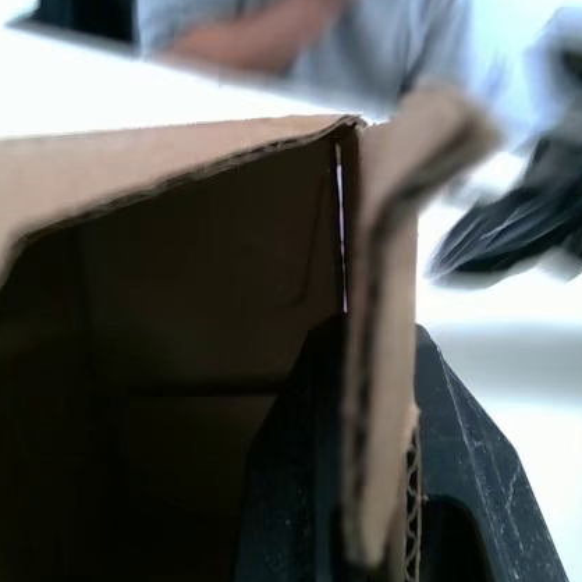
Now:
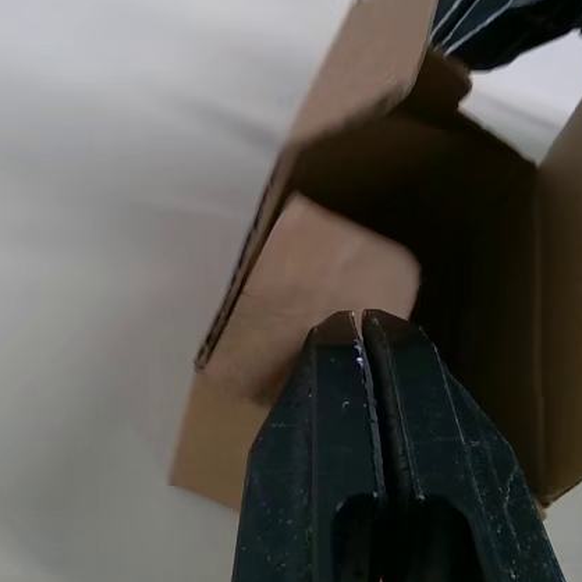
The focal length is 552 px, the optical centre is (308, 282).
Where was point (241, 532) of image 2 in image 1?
on the gripper
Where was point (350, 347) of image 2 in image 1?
on the gripper
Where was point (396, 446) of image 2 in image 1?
on the gripper
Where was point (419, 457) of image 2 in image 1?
on the gripper
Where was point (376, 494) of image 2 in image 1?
on the gripper
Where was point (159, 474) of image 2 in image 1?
out of view
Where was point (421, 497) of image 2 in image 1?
on the gripper
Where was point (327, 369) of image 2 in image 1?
on the gripper
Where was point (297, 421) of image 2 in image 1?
on the gripper
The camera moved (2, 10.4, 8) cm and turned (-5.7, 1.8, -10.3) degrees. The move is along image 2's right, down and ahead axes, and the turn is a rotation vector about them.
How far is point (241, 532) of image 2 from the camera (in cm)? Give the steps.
Same point in image 1: it moves with the camera, so can't triangulate
Depth by eye ≈ 5.6 cm
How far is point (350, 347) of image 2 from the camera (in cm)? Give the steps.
Same point in image 1: it moves with the camera, so can't triangulate
Depth by eye ≈ 7.6 cm
